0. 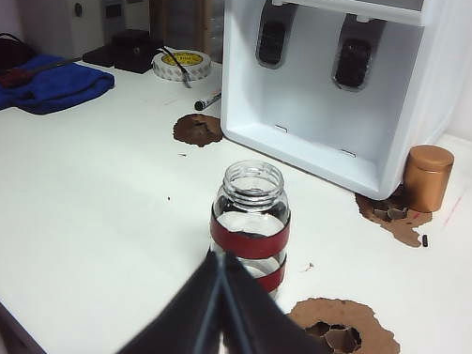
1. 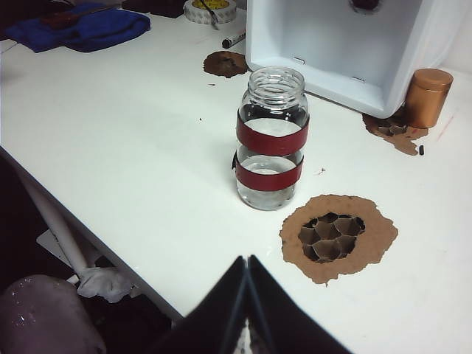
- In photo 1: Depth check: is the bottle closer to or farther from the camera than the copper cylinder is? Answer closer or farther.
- Closer.
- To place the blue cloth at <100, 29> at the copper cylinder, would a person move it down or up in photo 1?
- Down.
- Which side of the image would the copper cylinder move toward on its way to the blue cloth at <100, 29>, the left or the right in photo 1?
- Left.
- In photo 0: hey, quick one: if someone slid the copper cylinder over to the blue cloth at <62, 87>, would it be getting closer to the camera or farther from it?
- Farther.
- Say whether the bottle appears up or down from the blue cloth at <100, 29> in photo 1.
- Down.
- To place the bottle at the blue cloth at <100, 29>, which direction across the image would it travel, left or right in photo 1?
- Left.
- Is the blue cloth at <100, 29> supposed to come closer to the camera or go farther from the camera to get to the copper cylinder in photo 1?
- Closer.
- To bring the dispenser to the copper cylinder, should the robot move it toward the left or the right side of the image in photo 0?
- Right.
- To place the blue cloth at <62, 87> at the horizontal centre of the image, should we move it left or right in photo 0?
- Right.
